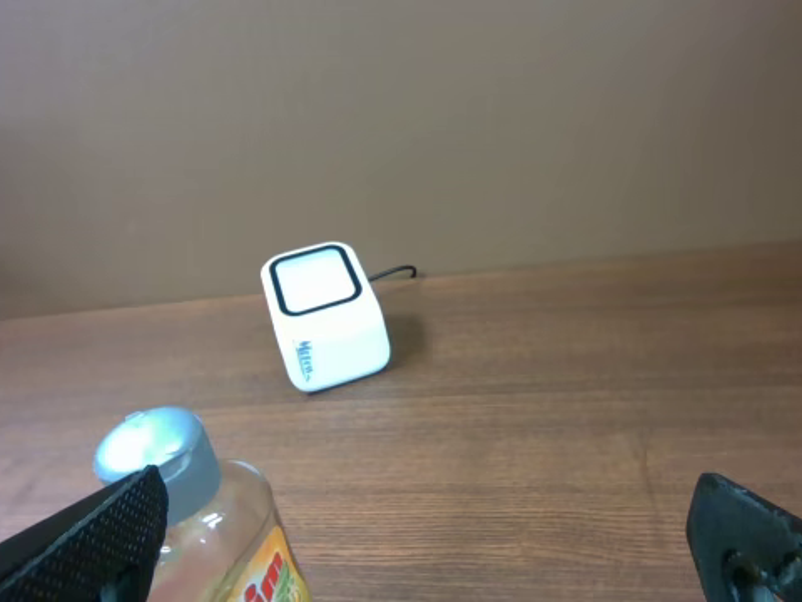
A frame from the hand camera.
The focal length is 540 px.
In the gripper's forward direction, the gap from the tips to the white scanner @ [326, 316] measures 0.332 m.
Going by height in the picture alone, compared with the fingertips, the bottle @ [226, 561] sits lower.
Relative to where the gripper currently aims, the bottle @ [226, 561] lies 0.063 m to the left and 0.074 m down.
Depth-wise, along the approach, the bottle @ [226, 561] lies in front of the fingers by 0.048 m.
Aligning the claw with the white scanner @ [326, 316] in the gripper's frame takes 0.086 m to the left and 0.129 m down.
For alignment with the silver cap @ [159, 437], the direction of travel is left.
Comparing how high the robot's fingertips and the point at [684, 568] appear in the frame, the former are higher.
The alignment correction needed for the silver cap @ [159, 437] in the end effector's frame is 0.080 m to the left and 0.032 m down.
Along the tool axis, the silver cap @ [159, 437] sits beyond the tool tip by 0.056 m.
